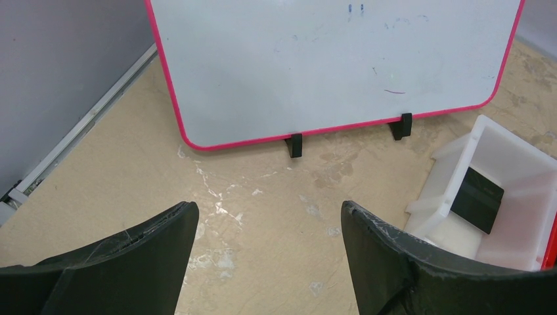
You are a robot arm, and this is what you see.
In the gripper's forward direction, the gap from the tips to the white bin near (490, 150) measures 7 inches.
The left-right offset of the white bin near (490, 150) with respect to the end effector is 11 inches to the right.
